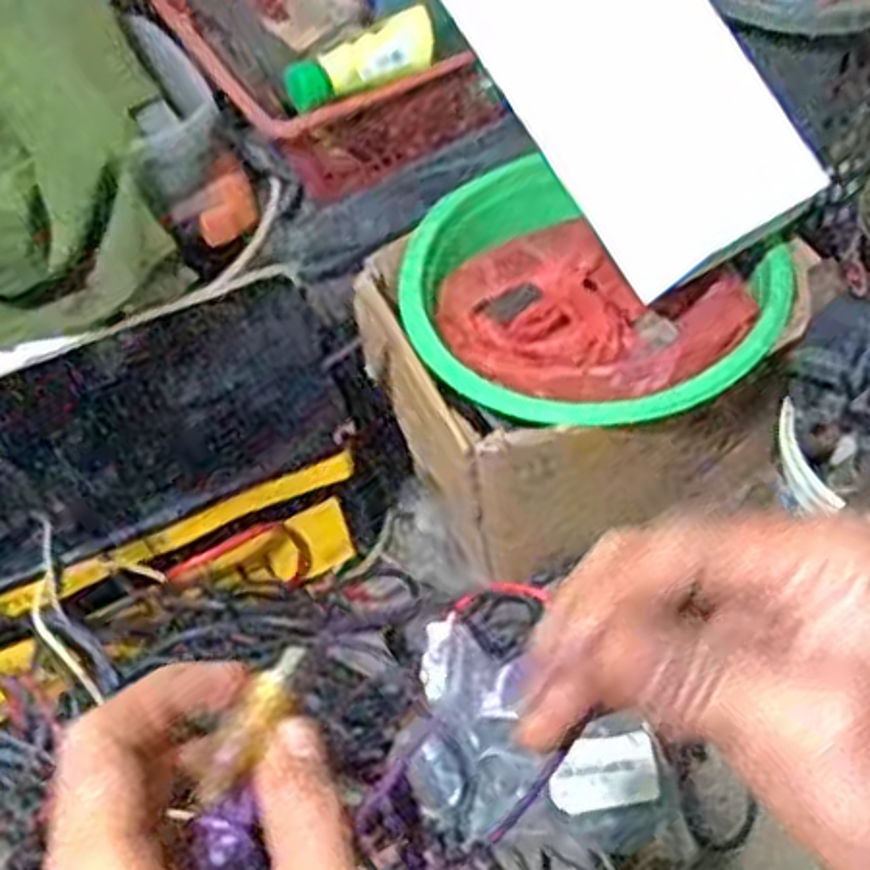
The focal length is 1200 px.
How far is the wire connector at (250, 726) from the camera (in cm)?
29.7
